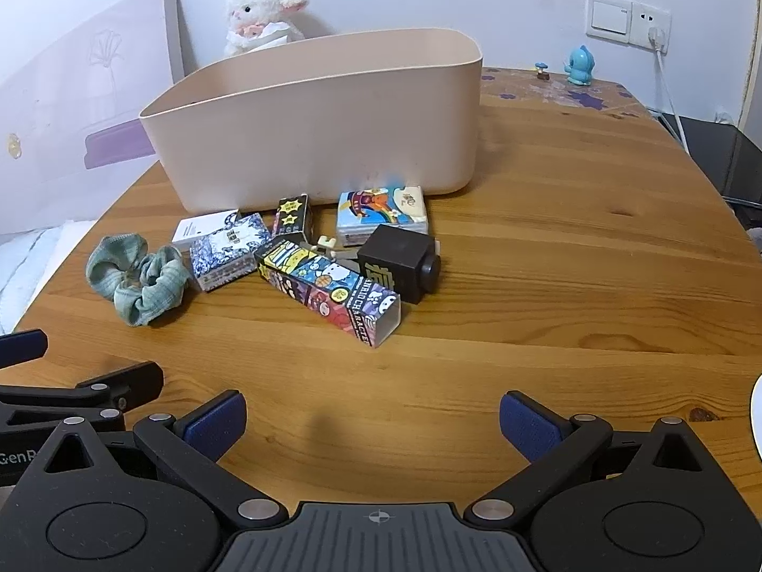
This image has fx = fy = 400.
Input: Rotate the picture 90 degrees clockwise: which edge, top or bottom, is the blue figurine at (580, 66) now closer to?
Output: bottom
Input: Suppose the image is cut down the middle and the two halves trade places. Would the blue figurine then sit in the right-hand half?
Output: no
